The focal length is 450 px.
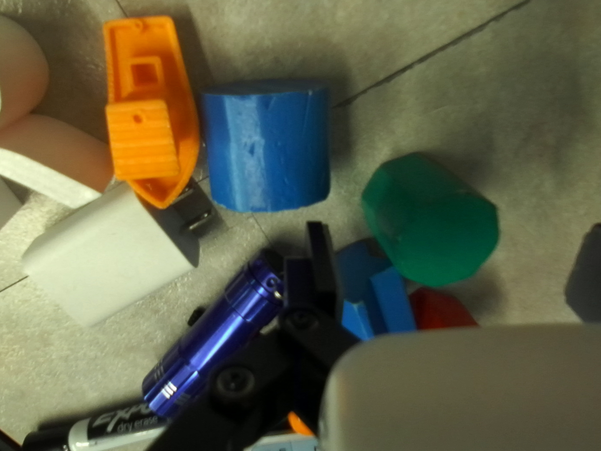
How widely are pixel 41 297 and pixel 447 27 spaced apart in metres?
0.20

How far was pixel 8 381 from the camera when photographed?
207mm

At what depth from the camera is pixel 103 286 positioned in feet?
0.54

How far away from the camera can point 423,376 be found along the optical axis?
75 millimetres

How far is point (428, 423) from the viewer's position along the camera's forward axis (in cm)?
6.8

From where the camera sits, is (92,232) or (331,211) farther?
(331,211)

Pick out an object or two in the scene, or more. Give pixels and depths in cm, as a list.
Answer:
- blue cylinder (266, 148): 14.5 cm
- green block (433, 221): 15.5 cm

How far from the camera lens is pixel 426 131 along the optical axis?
184 millimetres

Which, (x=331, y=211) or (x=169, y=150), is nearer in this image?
(x=169, y=150)

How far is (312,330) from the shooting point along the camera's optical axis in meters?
0.10

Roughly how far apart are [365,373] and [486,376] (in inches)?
0.76

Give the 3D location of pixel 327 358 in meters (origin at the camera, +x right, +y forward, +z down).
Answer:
(0.005, 0.095, 0.028)

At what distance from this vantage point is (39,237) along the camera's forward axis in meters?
0.17

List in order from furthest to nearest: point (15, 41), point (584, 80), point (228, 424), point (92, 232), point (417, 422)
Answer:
point (584, 80) → point (92, 232) → point (15, 41) → point (228, 424) → point (417, 422)

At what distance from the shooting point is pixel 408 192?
16.2 cm

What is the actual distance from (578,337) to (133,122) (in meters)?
0.12

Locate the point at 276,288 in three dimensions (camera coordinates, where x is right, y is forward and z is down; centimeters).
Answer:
(-1.0, 17.7, 2.5)

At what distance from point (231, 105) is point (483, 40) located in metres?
0.10
